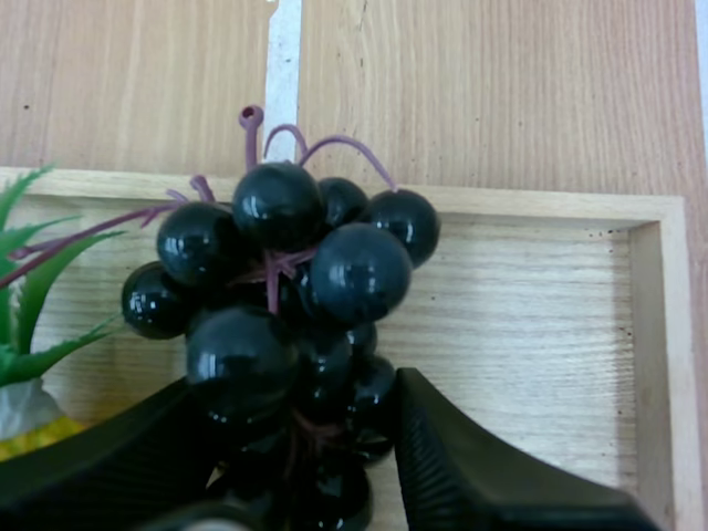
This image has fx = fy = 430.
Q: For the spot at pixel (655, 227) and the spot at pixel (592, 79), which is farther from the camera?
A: The spot at pixel (592, 79)
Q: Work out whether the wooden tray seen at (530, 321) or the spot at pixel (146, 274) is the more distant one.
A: The wooden tray seen at (530, 321)
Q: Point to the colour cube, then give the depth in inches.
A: Not in frame
